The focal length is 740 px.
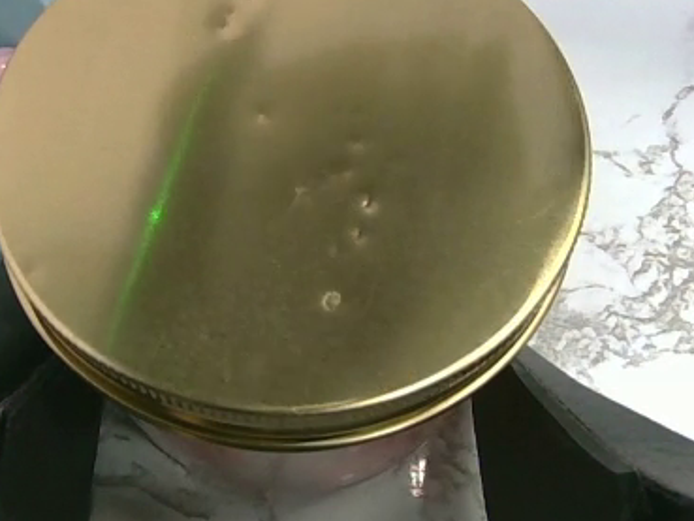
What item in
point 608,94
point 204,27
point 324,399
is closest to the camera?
point 324,399

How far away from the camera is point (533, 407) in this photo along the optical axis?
11.2 cm

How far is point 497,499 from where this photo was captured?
0.432ft

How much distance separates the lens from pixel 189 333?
0.285 feet

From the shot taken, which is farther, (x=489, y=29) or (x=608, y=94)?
(x=608, y=94)

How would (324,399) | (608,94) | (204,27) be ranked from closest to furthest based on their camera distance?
(324,399) → (204,27) → (608,94)

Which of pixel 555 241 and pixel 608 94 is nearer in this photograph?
pixel 555 241

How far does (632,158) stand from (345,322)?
0.123 m

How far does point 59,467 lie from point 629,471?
3.20 inches

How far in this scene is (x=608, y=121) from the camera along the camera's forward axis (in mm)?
189

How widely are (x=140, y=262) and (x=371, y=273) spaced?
0.029 metres

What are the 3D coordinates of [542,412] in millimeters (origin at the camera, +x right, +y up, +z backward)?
(28, -22, -108)

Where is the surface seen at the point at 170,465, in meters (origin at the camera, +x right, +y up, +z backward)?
(-0.035, -0.040, -0.142)

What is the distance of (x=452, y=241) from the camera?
0.094 m

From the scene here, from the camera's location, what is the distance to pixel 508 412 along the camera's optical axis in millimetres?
125

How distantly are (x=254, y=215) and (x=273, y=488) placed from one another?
7.0 cm

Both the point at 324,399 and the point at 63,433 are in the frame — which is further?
the point at 63,433

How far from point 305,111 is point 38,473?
0.064m

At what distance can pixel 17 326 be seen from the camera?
0.387ft

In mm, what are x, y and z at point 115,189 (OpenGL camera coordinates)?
(-30, 9, -94)

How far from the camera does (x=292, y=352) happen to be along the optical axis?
3.42 inches

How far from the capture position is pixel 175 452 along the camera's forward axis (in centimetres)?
14.3
